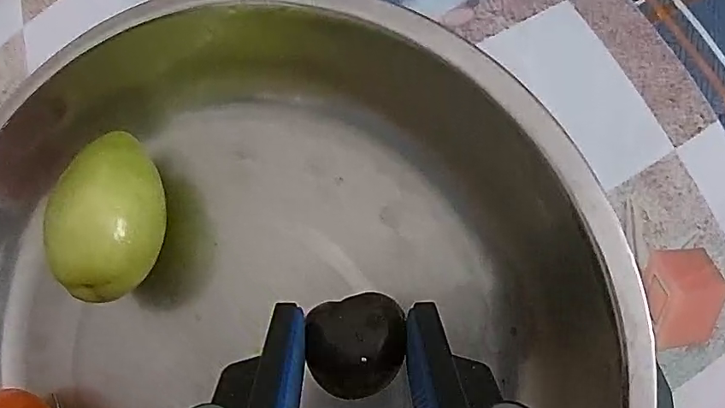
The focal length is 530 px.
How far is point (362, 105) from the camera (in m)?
0.152
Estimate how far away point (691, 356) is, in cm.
12.0
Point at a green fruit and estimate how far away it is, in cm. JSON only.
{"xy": [106, 208], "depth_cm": 13.2}
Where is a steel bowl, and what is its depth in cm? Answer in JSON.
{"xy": [334, 146], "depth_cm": 15.7}
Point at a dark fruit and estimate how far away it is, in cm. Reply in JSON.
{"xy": [353, 339], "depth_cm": 11.7}
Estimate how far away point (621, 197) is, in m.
0.137
